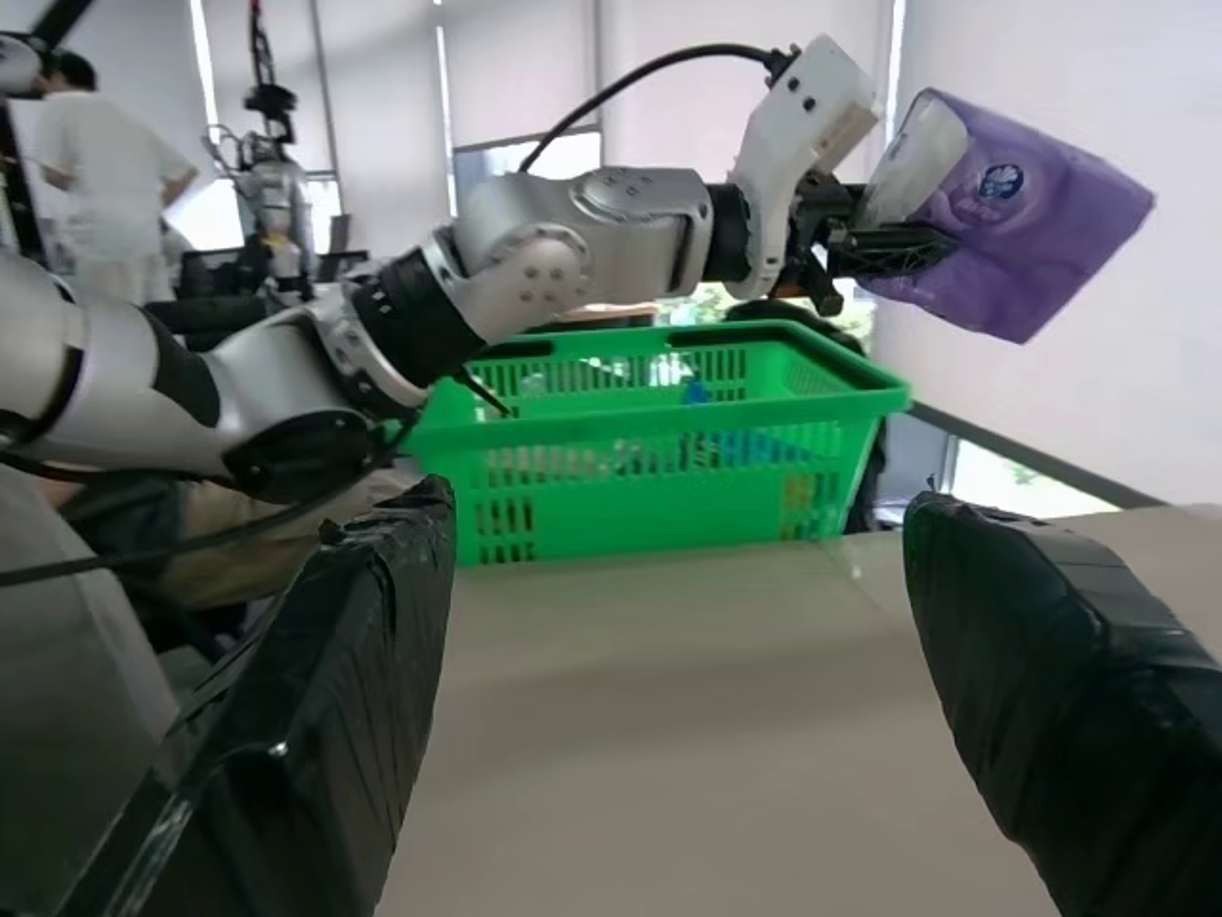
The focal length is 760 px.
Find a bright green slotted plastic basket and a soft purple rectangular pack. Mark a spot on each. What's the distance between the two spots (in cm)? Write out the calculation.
Bright green slotted plastic basket: pixel (575, 459), depth ≈ 55.4 cm
Soft purple rectangular pack: pixel (1037, 211), depth ≈ 34.0 cm
Difference in the image plane ≈ 24.6 cm
Depth difference = 55.4 − 34.0 = 21.4 cm
Total distance = √(difference in the image plane² + depth difference²) = √(24.6² + 21.4²) = 32.6 cm
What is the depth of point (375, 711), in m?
0.068
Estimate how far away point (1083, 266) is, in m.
0.353
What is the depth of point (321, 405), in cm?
33.8
